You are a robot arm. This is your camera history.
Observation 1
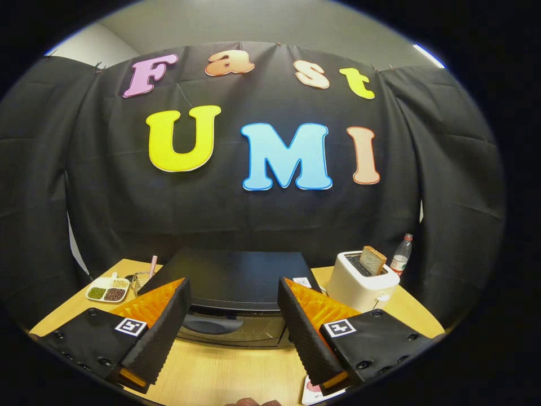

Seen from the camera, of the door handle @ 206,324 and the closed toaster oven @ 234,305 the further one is the closed toaster oven.
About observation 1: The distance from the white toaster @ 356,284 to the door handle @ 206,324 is 34 cm.
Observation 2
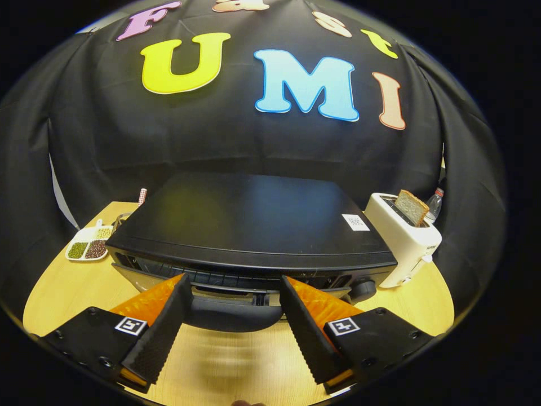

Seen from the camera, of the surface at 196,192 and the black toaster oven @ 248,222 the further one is the surface at 196,192.
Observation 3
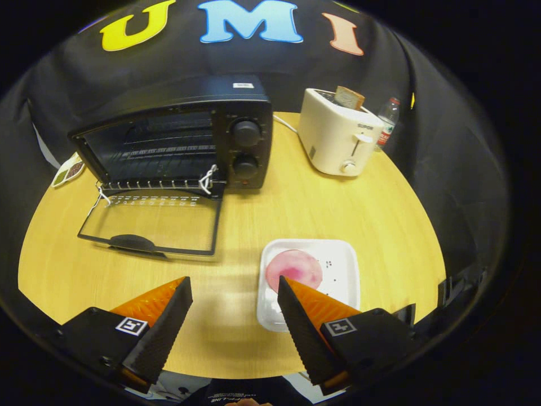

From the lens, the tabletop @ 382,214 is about 35 cm away.
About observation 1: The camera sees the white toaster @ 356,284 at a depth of 36 cm.
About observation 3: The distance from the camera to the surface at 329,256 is 27 cm.
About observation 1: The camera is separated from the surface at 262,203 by 68 cm.
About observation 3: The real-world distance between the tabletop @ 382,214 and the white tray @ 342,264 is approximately 18 cm.
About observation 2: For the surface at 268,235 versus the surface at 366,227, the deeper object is the surface at 366,227.
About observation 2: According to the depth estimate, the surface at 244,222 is 20 cm from the camera.
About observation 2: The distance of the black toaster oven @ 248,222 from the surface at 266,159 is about 41 cm.
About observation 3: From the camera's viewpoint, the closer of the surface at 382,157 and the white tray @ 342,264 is the white tray @ 342,264.
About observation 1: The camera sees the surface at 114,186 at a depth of 57 cm.
